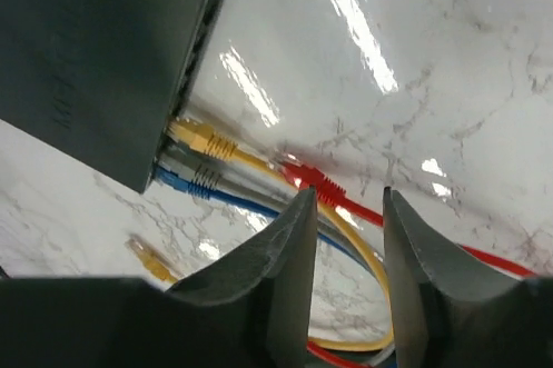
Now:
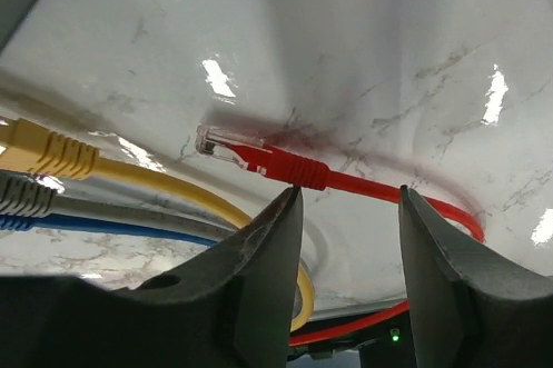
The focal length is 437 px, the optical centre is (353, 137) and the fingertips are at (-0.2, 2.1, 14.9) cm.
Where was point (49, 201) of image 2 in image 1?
[217, 179]
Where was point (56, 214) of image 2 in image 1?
[221, 190]
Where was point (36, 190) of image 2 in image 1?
[212, 172]
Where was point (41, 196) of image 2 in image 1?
[214, 175]
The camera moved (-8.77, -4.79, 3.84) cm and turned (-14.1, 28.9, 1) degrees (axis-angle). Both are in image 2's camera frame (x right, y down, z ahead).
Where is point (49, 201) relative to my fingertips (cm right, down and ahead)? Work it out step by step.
In image 1: (217, 179)
Lens distortion: small
Without the rotation = (217, 179) rotated by (14.1, -28.9, -1) degrees = (-106, 69)
Disparity in x = -106 - 49 = -155 px
Pixels from centre = -106 - 353 = -459 px
Depth = (focal length · move right - pixels from centre · move ahead) / disparity = (437 · (-8.77) - (-459) · 3.84) / (-155) = (-3832.49 - (-1762.56)) / (-155) = -2069.93 / (-155) = 13.4 cm
Right of the camera ≈ -9.5 cm
Down from the camera ≈ 2.0 cm
From the fingertips = (right, down, depth) - fingertips = (-9.5, 2.0, 13.4) - (-0.2, 2.1, 14.9) = (-9.3, -0.1, -1.5) cm
Between the fingers? no
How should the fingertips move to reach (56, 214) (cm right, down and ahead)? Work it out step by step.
In image 1: (221, 190)
Lens distortion: small
Without the rotation = (221, 190) rotated by (14.1, -28.9, -1) degrees = (-95, 84)
Disparity in x = -95 - 56 = -151 px
Pixels from centre = -95 - 353 = -448 px
Depth = (focal length · move right - pixels from centre · move ahead) / disparity = (437 · (-8.77) - (-448) · 3.84) / (-151) = (-3832.49 - (-1720.32)) / (-151) = -2112.17 / (-151) = 14.0 cm
Right of the camera ≈ -9.7 cm
Down from the camera ≈ 2.5 cm
From the fingertips = (right, down, depth) - fingertips = (-9.7, 2.5, 14.0) - (-0.2, 2.1, 14.9) = (-9.5, 0.4, -0.9) cm
Between the fingers? no
